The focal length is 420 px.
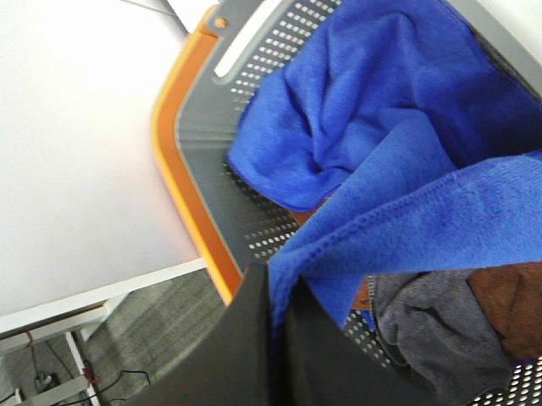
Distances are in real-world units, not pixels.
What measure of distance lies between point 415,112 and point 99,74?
322 mm

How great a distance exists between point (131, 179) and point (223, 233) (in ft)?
0.319

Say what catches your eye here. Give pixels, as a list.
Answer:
- blue towel (381,136)

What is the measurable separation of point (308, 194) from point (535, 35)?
0.250 m

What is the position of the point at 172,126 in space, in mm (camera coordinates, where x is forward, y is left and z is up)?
(427, 99, 59)

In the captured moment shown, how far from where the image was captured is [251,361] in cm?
7.1

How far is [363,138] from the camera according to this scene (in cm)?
40.8

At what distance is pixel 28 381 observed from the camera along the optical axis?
2301 millimetres

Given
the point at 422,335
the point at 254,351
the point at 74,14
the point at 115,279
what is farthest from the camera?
the point at 74,14

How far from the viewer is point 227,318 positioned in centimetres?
8.7

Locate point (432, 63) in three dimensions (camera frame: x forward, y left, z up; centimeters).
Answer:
(34.1, -13.2, 9.8)

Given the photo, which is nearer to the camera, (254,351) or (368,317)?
(254,351)

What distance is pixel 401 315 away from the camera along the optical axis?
38.8 cm

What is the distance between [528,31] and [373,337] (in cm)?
32.2

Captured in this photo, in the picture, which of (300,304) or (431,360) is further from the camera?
(431,360)

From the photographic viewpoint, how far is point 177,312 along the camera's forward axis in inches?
64.99

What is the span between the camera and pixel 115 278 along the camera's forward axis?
0.980 ft

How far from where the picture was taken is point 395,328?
39.6cm
